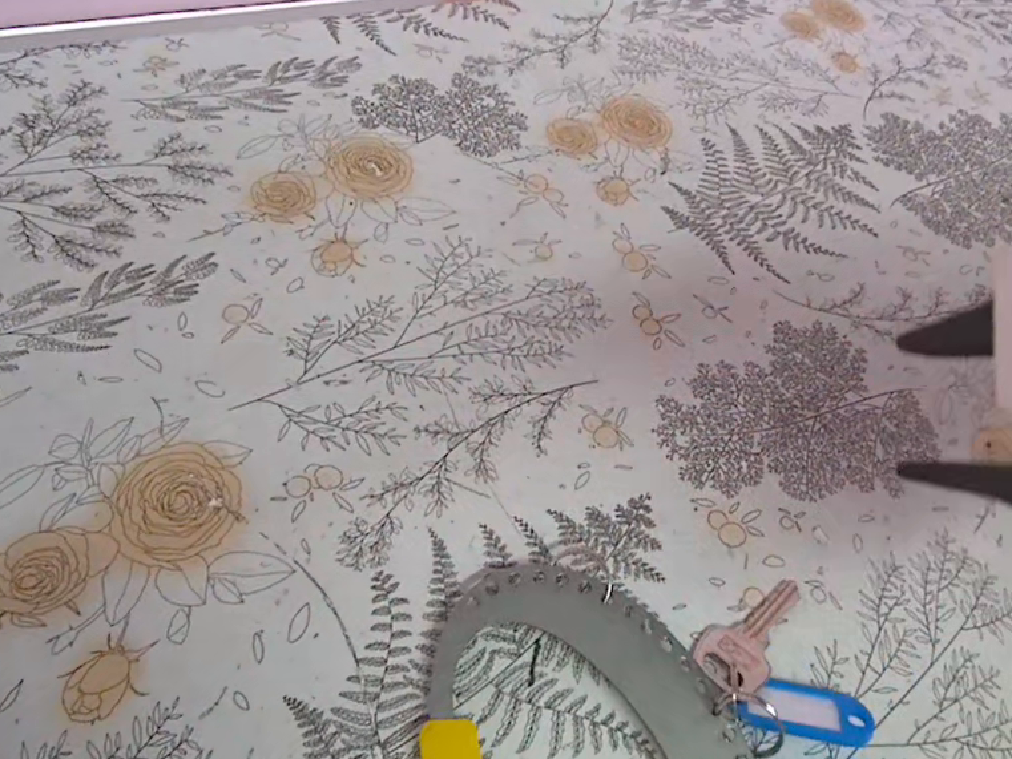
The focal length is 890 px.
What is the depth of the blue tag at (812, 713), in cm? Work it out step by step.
Real span: about 4.5 cm
Edge pixels: (744, 700), (874, 726)
Span in the image = sqrt((874 - 744)^2 + (726 - 700)^2) = 133 px
Distance from the camera = focal length * real span / span in the image = 890 * 4.5 / 133 = 30.1 cm
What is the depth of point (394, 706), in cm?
27.5
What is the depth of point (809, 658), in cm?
31.9
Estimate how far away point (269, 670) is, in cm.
27.2
